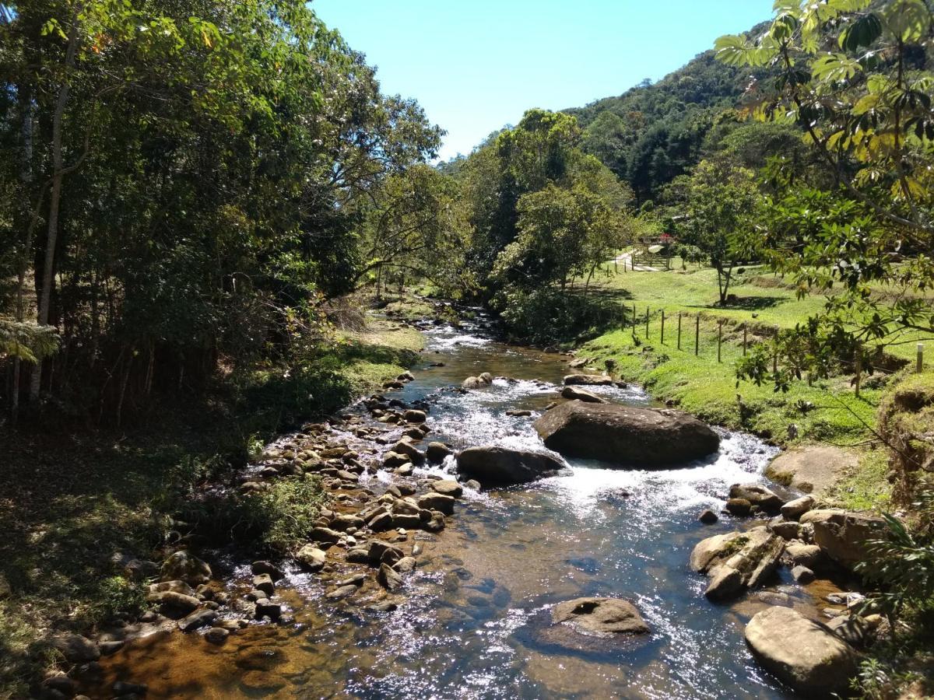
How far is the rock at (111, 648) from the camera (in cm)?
778.5
